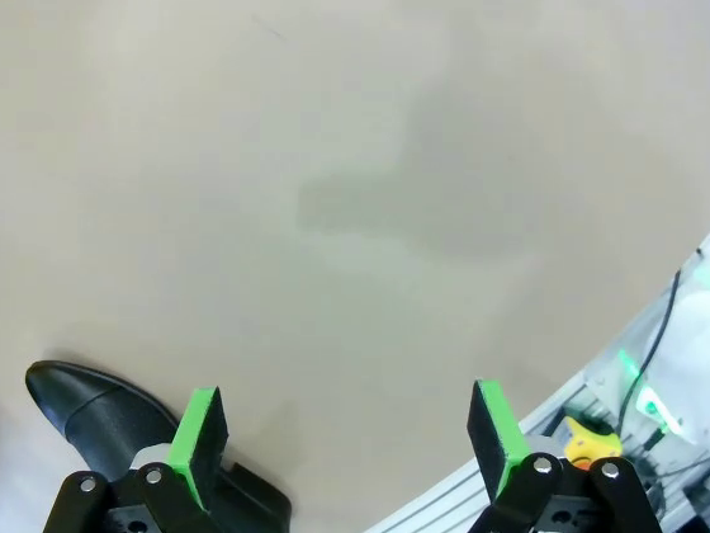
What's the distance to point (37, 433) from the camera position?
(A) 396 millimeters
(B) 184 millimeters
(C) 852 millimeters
A
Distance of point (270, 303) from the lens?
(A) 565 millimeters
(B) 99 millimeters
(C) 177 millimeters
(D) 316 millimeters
D
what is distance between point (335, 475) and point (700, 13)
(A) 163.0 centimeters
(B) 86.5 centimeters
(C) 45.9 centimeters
C
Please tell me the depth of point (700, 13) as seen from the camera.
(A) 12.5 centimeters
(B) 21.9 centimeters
B
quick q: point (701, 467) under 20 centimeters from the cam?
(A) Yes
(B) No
B
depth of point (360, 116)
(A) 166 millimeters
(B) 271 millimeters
B
